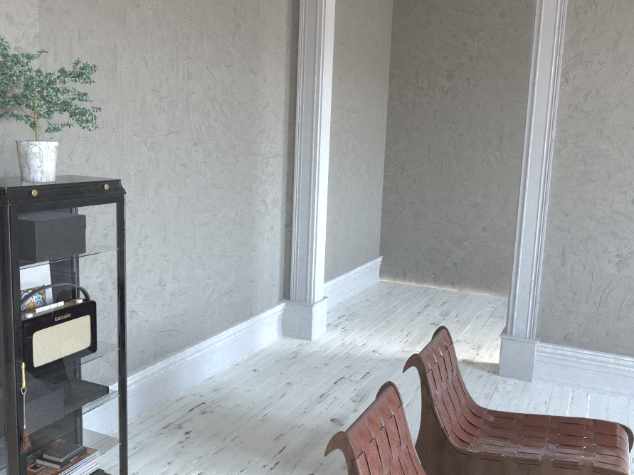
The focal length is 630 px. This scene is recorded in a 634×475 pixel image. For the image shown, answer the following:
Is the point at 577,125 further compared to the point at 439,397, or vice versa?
the point at 577,125

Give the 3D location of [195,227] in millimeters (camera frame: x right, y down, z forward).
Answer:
(-778, -62, 4051)

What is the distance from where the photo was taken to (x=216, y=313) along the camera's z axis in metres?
4.38

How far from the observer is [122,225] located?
8.39 ft

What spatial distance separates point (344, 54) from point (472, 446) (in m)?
4.08

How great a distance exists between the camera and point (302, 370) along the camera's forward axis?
4.52m

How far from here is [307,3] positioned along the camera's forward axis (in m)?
4.81

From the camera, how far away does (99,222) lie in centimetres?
244

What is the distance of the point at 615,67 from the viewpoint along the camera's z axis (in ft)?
13.1

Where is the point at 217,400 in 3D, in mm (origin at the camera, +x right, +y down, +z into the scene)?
(-623, 1021, 3965)

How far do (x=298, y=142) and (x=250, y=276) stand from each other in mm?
1132

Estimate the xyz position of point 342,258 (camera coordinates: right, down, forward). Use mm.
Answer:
(259, 212, 6370)

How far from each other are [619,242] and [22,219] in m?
3.59

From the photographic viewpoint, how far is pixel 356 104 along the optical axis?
20.6ft

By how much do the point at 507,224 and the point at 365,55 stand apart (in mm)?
2331

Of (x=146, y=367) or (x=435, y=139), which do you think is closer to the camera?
(x=146, y=367)

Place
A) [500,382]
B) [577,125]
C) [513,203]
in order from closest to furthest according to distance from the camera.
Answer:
[577,125]
[500,382]
[513,203]

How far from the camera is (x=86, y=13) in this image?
10.1ft

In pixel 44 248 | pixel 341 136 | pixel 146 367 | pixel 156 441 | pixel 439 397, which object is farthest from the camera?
pixel 341 136

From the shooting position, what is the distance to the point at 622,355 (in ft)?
13.7

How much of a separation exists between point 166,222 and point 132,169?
0.44 meters

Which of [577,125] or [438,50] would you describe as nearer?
[577,125]

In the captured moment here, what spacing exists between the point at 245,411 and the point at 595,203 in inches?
104
